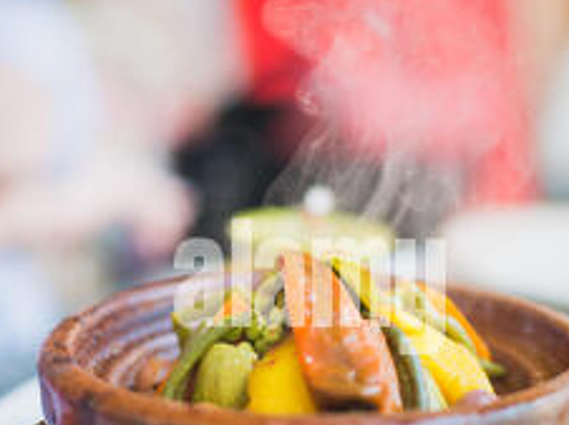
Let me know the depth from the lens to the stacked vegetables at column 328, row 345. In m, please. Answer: About 0.701 m
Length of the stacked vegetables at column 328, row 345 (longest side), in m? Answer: About 0.144 m
